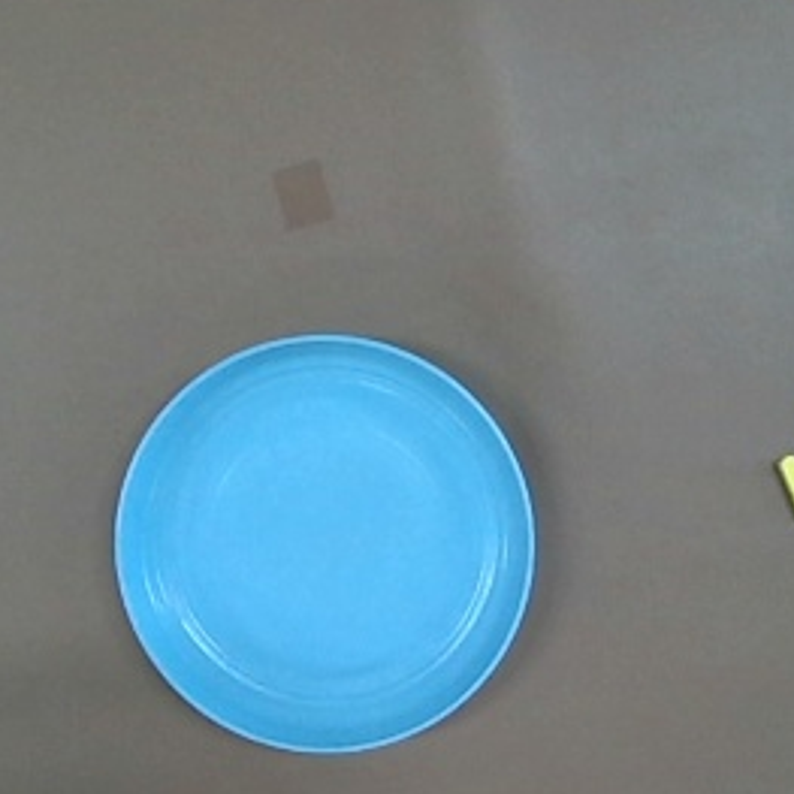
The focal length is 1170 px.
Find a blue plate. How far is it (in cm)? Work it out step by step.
Position in the image: (327, 541)
Edges: (116, 543), (532, 543)
Apparent size = 532 − 116 = 416 px
True size ≈ 19.8 cm
Distance from the camera = focal length × true size ÷ apparent size = 1170 × 19.8 ÷ 416 = 55.7 cm
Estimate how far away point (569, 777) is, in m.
0.573
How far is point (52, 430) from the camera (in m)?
0.579
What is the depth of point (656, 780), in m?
0.570
